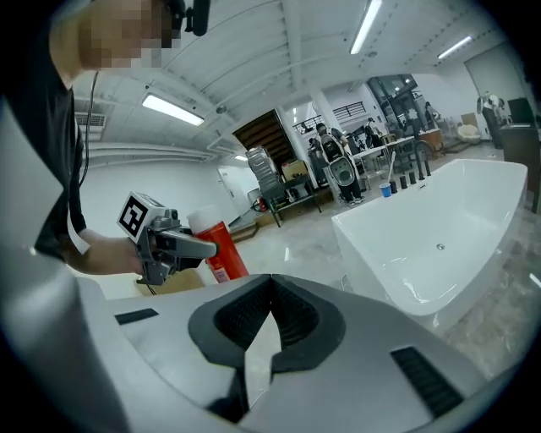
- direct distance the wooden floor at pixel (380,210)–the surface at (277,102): Not in view
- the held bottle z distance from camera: 0.20 meters
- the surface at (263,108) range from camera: 2.54 meters
